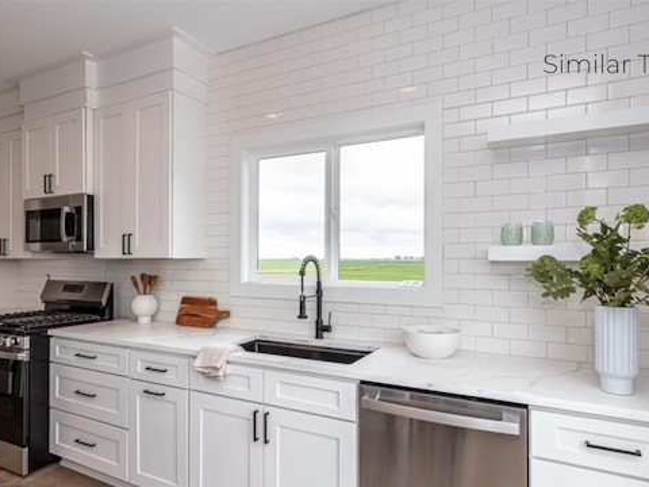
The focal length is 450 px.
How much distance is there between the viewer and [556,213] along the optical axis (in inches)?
84.6

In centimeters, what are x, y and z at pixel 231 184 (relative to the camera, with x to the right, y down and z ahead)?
(-62, -39, 294)

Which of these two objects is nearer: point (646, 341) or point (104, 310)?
point (646, 341)

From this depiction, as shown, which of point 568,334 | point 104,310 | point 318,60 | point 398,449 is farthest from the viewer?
point 104,310

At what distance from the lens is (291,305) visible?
274 centimetres

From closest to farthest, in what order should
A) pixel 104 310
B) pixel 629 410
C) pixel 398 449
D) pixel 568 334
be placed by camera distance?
pixel 629 410 → pixel 398 449 → pixel 568 334 → pixel 104 310

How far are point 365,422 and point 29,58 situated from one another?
317 cm

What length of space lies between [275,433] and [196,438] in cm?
48

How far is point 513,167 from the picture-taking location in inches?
87.7

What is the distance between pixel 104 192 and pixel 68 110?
67 cm

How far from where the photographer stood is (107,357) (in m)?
2.52

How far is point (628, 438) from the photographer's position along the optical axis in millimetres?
1506

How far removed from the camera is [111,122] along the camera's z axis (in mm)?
2983

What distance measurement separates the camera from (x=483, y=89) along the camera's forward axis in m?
2.30

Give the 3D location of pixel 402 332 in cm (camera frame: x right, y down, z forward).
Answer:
(39, 45, 235)

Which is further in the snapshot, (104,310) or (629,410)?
(104,310)

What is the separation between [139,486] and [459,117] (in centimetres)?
262

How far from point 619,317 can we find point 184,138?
2459 millimetres

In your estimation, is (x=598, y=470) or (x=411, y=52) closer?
(x=598, y=470)

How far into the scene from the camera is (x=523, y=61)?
2224 mm

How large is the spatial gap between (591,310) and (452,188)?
81 centimetres

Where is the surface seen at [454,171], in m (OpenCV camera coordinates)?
(0.65, -0.36, 2.34)

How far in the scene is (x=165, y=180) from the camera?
2780 millimetres
